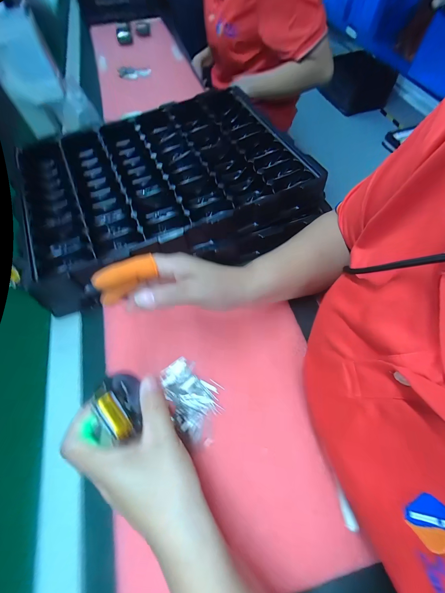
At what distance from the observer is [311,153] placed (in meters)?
2.016

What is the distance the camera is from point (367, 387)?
199mm

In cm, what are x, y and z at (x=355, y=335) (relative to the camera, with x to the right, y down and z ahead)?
(11.5, 3.3, 21.5)

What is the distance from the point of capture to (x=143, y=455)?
188 millimetres

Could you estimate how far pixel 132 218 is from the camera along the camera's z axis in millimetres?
370

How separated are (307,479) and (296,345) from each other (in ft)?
0.478

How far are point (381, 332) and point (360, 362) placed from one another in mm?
31

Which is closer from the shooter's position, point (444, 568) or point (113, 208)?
point (444, 568)

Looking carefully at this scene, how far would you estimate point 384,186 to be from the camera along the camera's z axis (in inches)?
9.25

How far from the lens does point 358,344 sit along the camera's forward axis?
21.1cm

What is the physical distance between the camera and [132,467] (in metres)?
0.186

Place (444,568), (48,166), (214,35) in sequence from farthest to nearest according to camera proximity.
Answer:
(214,35), (48,166), (444,568)

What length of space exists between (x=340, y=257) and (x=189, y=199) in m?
0.257

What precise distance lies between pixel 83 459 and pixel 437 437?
242 millimetres

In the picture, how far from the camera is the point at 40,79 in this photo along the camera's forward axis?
0.402 m

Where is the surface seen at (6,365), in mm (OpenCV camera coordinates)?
(-505, 161, 581)

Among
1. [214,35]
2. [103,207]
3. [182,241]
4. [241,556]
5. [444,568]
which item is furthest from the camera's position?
[214,35]

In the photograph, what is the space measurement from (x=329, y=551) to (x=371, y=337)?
210mm

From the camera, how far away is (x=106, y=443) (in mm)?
206

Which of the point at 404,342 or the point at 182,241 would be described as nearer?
the point at 404,342

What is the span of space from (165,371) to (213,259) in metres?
0.182

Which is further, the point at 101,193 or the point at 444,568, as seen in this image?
the point at 101,193

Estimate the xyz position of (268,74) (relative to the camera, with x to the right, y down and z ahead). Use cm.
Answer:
(12.5, -59.7, 66.9)
